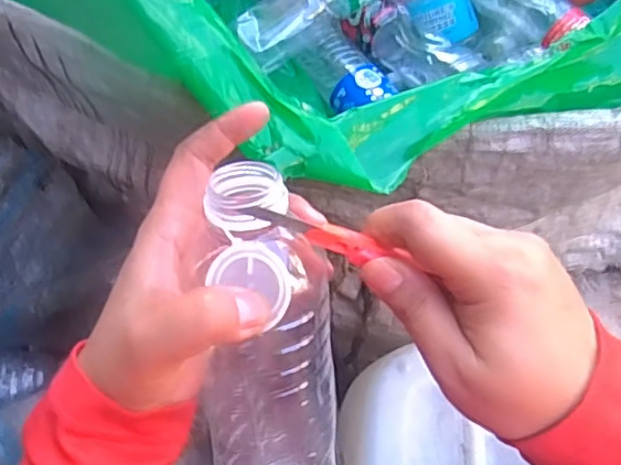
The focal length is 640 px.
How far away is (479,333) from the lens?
24.2 cm

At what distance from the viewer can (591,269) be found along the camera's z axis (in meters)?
0.72

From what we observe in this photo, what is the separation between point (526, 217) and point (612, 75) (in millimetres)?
132

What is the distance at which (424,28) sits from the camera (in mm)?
678

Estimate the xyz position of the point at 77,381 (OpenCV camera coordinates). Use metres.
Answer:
(-0.089, 0.057, 0.243)

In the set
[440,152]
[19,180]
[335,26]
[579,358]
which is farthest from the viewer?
[19,180]

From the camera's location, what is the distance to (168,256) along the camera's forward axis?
0.25 m

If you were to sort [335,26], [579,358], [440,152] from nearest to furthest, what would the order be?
[579,358]
[440,152]
[335,26]

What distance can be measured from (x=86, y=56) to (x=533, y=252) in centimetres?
36.9

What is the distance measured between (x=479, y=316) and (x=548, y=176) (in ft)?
0.92

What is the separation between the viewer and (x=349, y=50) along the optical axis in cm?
66.0

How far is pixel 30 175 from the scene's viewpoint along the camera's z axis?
0.76 metres

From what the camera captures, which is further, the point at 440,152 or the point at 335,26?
the point at 335,26

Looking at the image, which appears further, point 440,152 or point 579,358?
point 440,152

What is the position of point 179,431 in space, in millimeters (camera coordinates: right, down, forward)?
(-56, 84, 274)

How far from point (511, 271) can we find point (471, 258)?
0.01 metres

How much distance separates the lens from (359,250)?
0.25m

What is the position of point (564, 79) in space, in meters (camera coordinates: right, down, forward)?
(0.177, -0.108, 0.456)

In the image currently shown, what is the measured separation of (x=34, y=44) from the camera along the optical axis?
494 millimetres

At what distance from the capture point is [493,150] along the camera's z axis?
0.46 m

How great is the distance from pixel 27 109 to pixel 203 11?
1.313 ft

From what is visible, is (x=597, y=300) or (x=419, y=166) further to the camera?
(x=597, y=300)

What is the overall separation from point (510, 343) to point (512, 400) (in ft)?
0.07
